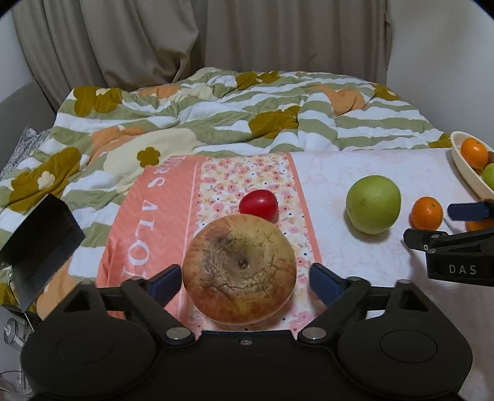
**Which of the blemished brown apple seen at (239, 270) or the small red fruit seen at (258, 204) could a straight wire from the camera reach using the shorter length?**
the blemished brown apple

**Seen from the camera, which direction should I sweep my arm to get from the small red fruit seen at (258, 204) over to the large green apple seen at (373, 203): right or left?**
right

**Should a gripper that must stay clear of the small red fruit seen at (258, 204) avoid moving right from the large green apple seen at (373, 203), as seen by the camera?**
no

